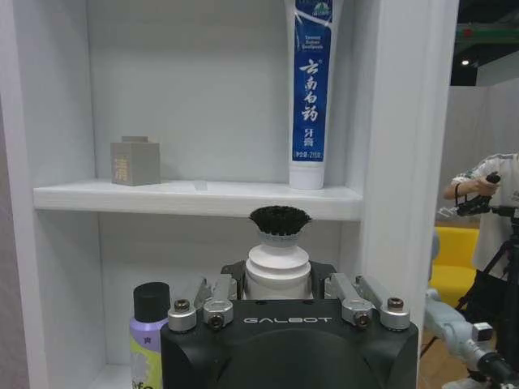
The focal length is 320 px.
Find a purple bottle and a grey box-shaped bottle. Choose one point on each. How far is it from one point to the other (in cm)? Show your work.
Purple bottle: pixel (152, 303), depth ≈ 29.5 cm
Grey box-shaped bottle: pixel (135, 157), depth ≈ 28.3 cm
Gap across the image ≈ 13.5 cm
Depth gap = 29.5 − 28.3 = 1.2 cm
Total distance = √(gap across the image² + depth gap²) = √(13.5² + 1.2²) = 13.6 cm
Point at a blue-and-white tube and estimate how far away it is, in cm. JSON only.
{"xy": [312, 19], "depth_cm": 26.6}
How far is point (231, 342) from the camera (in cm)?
11.4
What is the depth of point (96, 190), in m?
0.256
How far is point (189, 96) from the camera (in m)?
0.325
